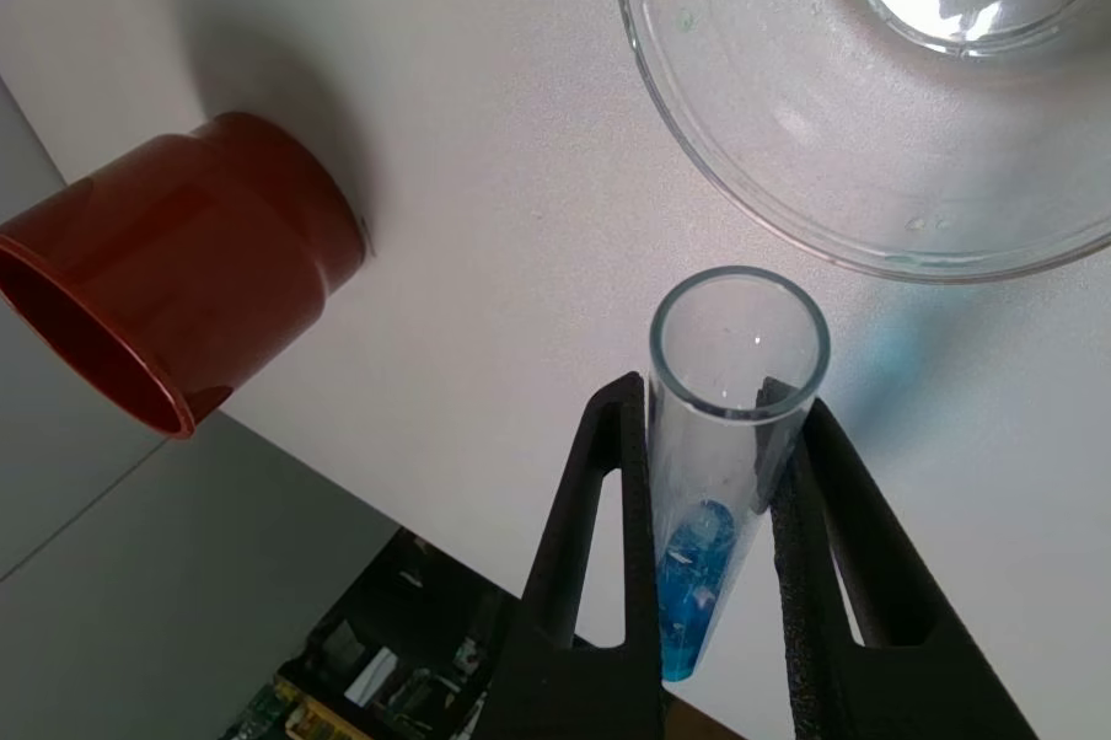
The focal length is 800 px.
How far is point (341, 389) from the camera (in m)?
0.411
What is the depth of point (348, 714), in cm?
218.0
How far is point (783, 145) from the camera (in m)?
0.142
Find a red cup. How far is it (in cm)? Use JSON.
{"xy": [171, 268], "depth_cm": 23.6}
